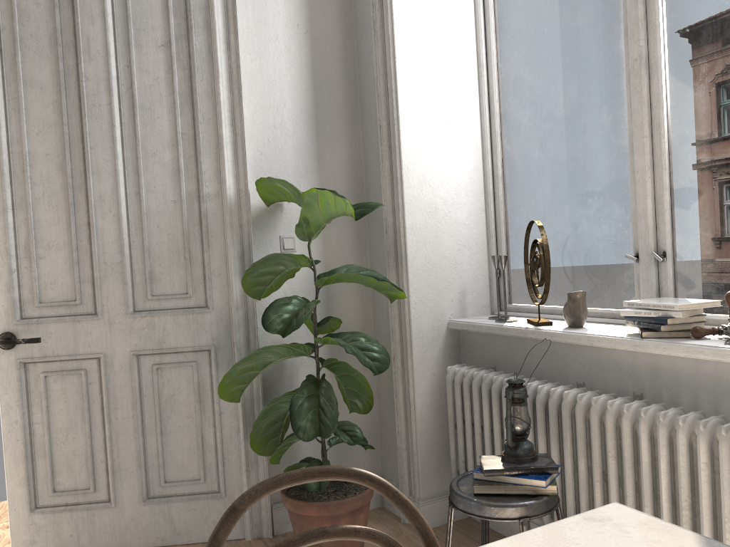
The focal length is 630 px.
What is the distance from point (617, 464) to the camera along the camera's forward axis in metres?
2.01

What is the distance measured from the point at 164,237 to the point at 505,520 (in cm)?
189

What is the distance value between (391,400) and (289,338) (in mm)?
586

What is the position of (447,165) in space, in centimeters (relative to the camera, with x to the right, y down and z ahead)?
(39, -53, 296)

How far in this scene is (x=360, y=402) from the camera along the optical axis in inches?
111

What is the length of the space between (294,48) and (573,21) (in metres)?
1.26

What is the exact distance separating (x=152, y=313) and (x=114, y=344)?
217 millimetres

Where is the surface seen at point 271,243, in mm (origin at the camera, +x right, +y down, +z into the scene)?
(-437, -167, 2945)

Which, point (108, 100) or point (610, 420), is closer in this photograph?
point (610, 420)

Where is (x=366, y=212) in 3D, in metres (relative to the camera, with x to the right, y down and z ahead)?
(0.01, -0.24, 2.33)

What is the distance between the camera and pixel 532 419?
235cm

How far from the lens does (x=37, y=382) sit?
2.83m

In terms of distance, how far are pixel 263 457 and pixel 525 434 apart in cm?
137

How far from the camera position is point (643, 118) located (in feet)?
7.40

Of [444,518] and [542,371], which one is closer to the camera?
[542,371]

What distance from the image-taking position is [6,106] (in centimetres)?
278

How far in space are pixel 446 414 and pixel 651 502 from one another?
1.17 metres

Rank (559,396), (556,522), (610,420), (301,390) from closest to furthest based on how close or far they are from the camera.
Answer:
(556,522), (610,420), (559,396), (301,390)

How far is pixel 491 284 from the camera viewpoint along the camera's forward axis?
3068 mm

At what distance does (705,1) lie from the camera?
2.07 metres

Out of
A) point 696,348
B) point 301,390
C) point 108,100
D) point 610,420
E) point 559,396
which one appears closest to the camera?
point 696,348

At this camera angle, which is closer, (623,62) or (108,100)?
(623,62)

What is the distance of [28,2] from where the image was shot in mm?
2786
